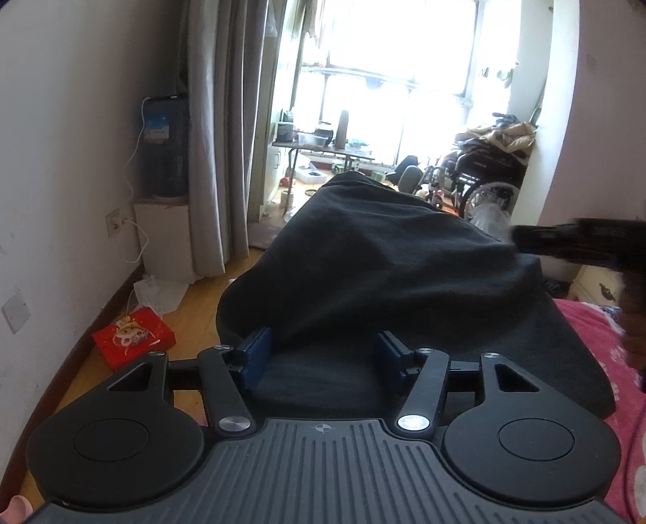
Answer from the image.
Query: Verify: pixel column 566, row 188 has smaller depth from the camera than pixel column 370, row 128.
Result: yes
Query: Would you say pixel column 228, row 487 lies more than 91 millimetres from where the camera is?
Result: no
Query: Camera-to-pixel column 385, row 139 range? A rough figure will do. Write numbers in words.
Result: two thousand five hundred seventy-four millimetres
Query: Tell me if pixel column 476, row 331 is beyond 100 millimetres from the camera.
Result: yes
